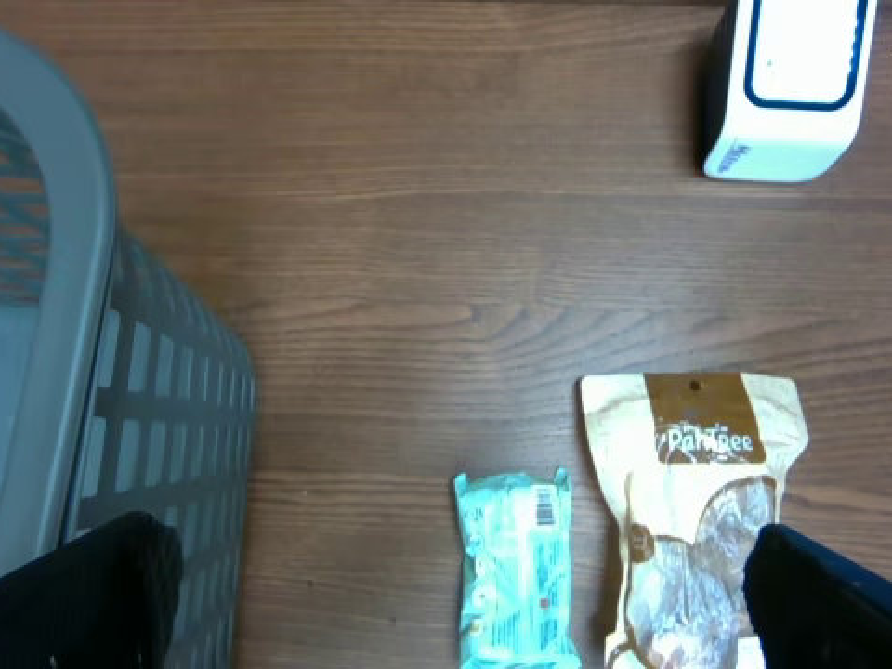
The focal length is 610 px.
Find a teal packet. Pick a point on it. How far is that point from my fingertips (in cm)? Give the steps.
Where the fingertips would meet: at (452, 550), depth ≈ 9.5 cm
Teal packet: at (511, 504), depth ≈ 39.4 cm
Forward = object depth − fingertip depth = 39.4 − 9.5 = 29.9 cm
Right of the fingertips ≈ 3.6 cm
Down from the fingertips ≈ 7.5 cm
Total distance = √(forward² + right² + down²) = √(29.9² + 3.6² + 7.5²) = 31.0 cm
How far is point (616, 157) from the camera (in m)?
0.459
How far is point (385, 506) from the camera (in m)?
0.415
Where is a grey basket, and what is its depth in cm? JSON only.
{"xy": [56, 374], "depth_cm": 15.2}
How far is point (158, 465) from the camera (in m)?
0.241
